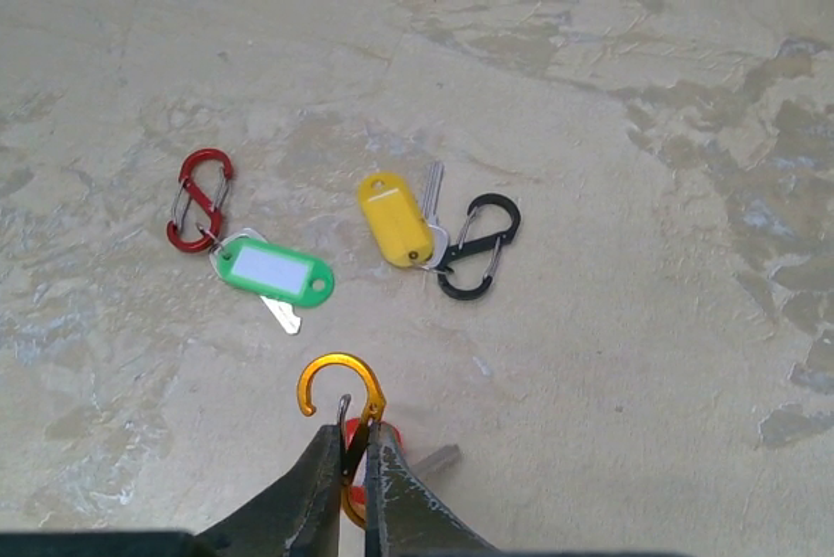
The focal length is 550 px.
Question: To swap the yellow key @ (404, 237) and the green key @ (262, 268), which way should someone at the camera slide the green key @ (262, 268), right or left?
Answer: right

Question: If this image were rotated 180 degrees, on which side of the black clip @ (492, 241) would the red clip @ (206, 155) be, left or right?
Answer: right

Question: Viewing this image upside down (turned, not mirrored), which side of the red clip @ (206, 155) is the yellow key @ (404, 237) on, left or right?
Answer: left

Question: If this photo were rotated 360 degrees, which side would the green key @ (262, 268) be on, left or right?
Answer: left

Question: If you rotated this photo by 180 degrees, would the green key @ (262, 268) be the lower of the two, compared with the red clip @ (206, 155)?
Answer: no

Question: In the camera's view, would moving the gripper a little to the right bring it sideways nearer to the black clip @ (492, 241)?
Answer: yes

